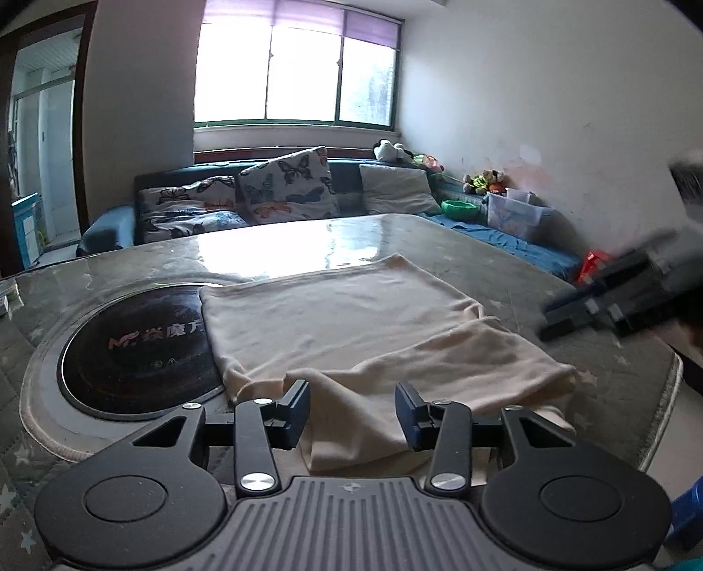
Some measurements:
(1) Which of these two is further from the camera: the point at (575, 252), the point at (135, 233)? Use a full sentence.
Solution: Of the point at (575, 252) and the point at (135, 233), the one sitting further away is the point at (575, 252).
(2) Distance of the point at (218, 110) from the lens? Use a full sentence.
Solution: Measured from the camera, the point at (218, 110) is 2.23 meters away.
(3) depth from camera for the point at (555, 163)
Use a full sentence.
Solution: The range from the camera to the point at (555, 163) is 1.78 meters.
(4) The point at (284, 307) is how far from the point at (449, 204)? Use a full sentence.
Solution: The direct distance between the point at (449, 204) and the point at (284, 307) works out to 2.14 meters.
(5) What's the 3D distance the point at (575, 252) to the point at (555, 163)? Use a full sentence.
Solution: The distance separating the point at (575, 252) and the point at (555, 163) is roughly 0.63 meters.
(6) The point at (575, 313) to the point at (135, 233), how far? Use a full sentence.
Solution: The segment joining the point at (575, 313) and the point at (135, 233) has a length of 1.87 meters.
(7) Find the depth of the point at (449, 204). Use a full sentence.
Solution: The point at (449, 204) lies at roughly 2.21 meters from the camera.
